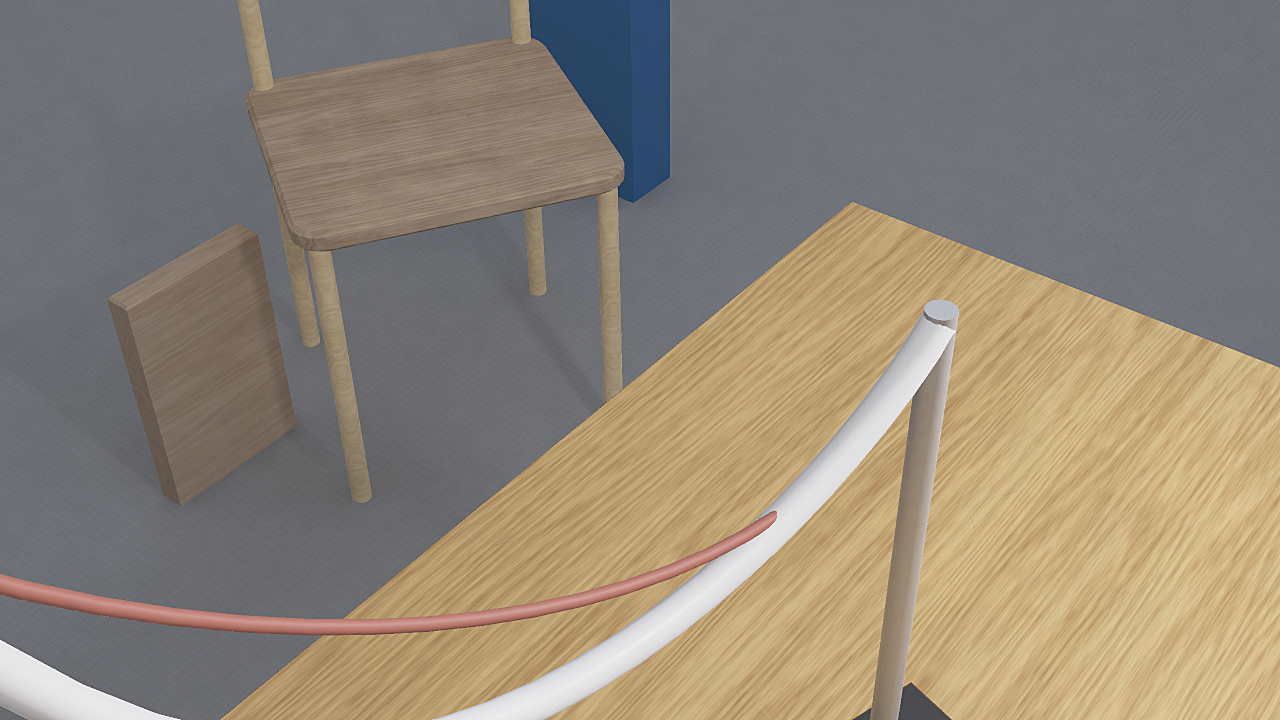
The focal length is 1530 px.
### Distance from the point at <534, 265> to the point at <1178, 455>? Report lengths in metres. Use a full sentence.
In the real scene, the point at <1178, 455> and the point at <534, 265> are separated by 1.662m, point to point.

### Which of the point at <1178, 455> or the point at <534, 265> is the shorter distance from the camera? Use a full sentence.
Checking the point at <1178, 455> against the point at <534, 265>, the one with less depth is the point at <1178, 455>.

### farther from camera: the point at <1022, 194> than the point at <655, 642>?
Yes.

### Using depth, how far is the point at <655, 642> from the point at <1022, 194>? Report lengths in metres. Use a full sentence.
distance from the point at <655, 642> to the point at <1022, 194> is roughly 2.354m

